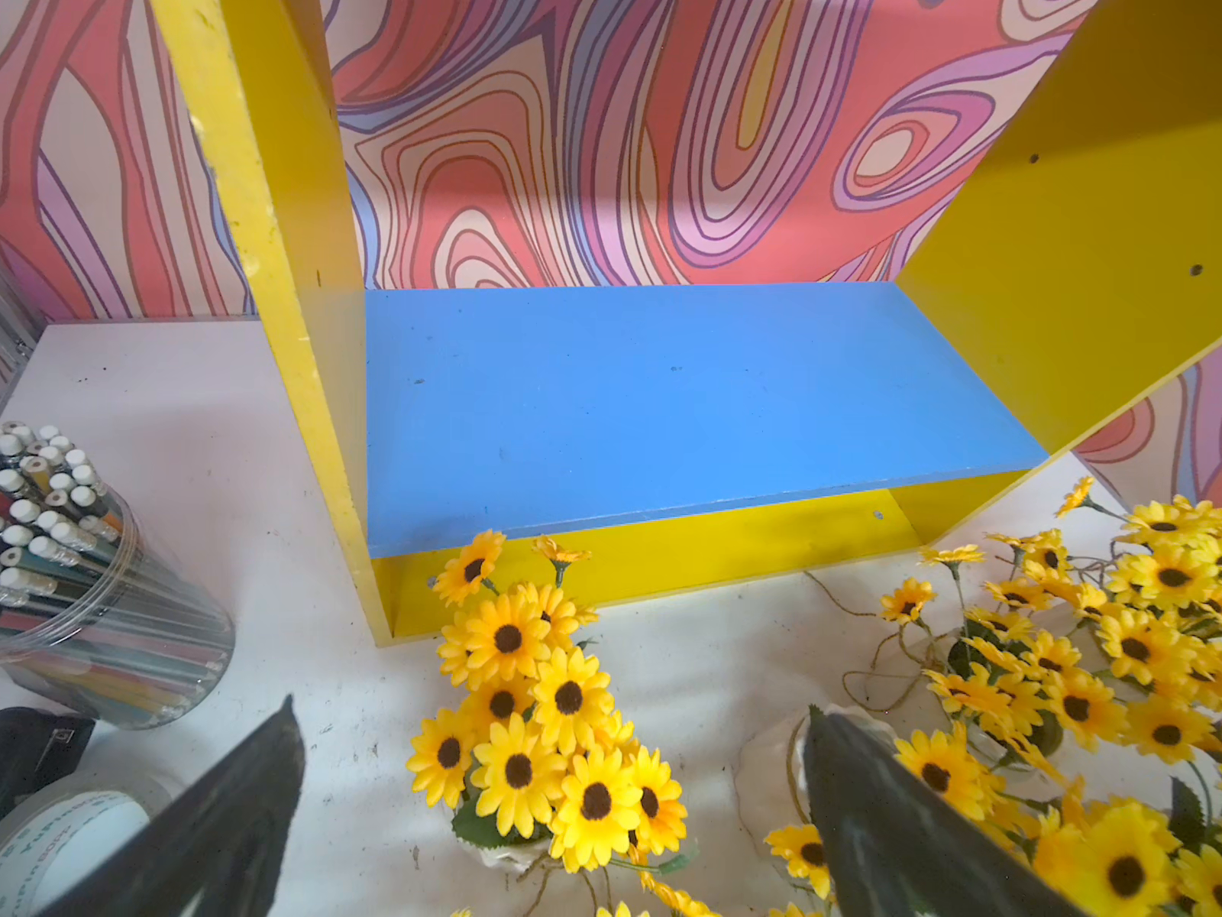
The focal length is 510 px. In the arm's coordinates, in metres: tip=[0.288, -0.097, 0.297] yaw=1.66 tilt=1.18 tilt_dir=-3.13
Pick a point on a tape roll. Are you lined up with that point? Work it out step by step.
Tape roll: at (86, 813)
Where the gripper would land if lowered vertically: (481, 847)
Gap right in the picture ≈ -0.214 m
Gap up in the picture ≈ 0.018 m
Picture right, in the arm's axes = (cos(yaw), sin(yaw)) = (cos(1.66), sin(1.66)) = (-0.089, 0.996)
Picture up, in the arm's axes = (-sin(yaw), cos(yaw)) = (-0.996, -0.089)
Move = gap right · picture right + gap up · picture up = -0.214 · (-0.089, 0.996) + 0.018 · (-0.996, -0.089) = (0.001, -0.215) m
Target = tip + move = (0.288, -0.097) + (0.001, -0.215) = (0.289, -0.312) m
Distance to move = √(0.001² + (-0.215)²) = 0.215 m
Lined up (within 0.02 m)? 0.215 ≥ 0.02, so no
